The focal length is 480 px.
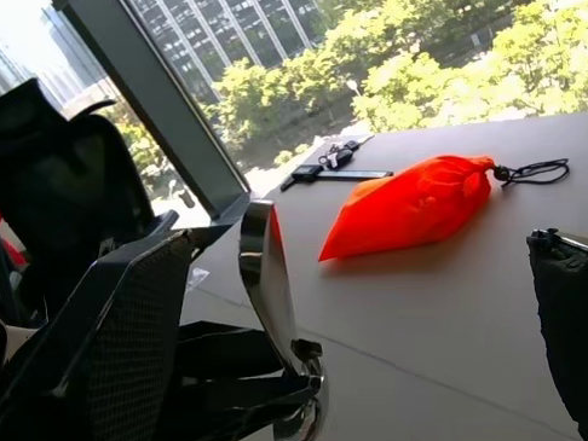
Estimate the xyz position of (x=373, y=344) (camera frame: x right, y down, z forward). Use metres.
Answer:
(0.071, 0.110, 0.422)

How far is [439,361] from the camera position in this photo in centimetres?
37.0

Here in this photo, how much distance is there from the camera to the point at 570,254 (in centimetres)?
8.4

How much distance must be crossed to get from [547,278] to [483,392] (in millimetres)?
280

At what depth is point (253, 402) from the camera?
0.164 meters

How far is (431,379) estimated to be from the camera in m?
0.362

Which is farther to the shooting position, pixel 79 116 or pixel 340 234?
pixel 79 116

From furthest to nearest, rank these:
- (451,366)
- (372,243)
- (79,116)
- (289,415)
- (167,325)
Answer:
1. (79,116)
2. (372,243)
3. (451,366)
4. (289,415)
5. (167,325)

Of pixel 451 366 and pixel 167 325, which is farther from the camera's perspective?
pixel 451 366

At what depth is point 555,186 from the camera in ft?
1.532

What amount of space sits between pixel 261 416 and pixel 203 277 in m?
0.564

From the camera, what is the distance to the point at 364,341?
1.419 feet

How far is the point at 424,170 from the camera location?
19.50 inches

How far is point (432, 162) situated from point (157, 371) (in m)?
0.460

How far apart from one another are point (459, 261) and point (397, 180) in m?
0.107

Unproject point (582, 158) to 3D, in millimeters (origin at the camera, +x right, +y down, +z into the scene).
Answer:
(297, -63, 479)

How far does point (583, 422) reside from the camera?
8.0 centimetres

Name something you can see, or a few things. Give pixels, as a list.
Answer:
- spoon [276, 311]
